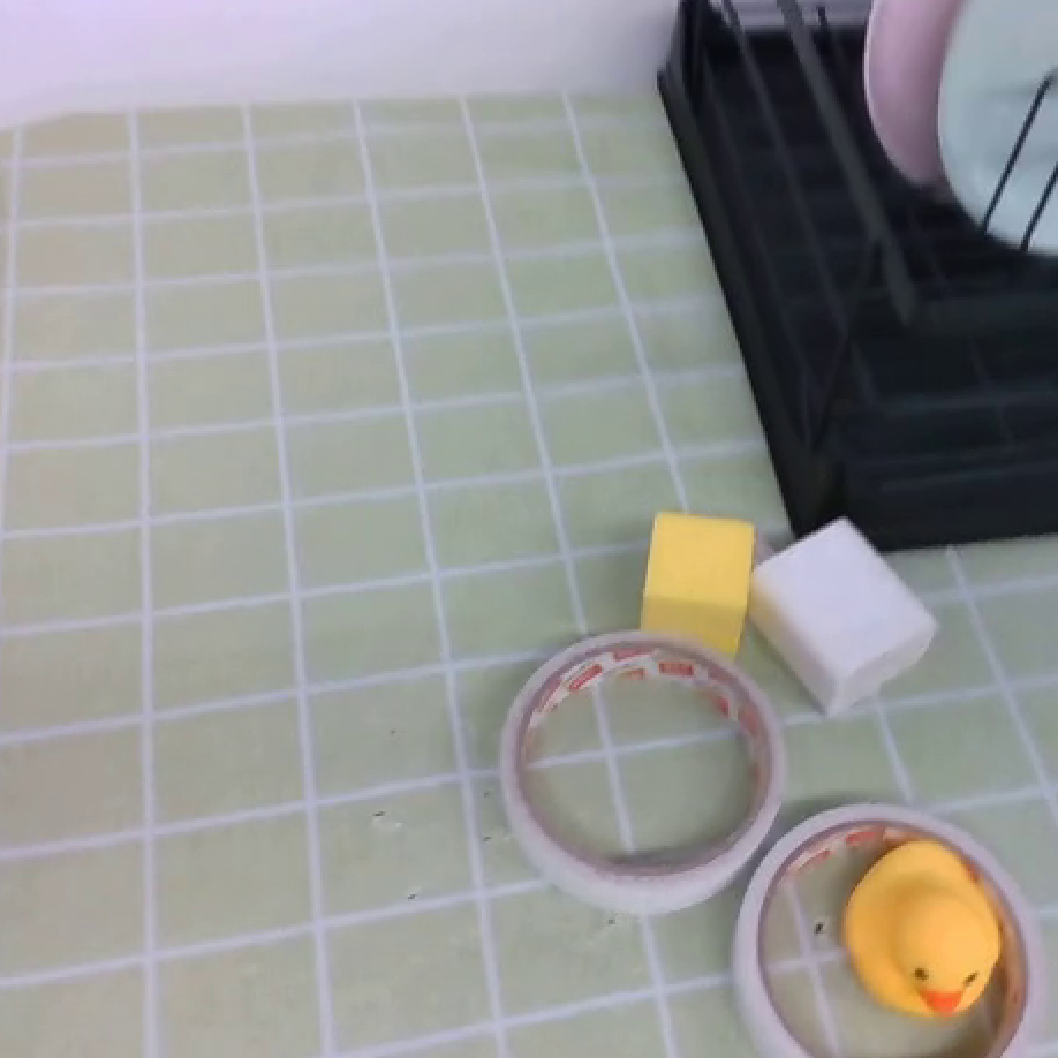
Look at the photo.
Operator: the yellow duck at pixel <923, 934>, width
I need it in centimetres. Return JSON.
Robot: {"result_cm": 5.0}
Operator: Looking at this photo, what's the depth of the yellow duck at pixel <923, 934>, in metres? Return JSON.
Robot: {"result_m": 0.411}
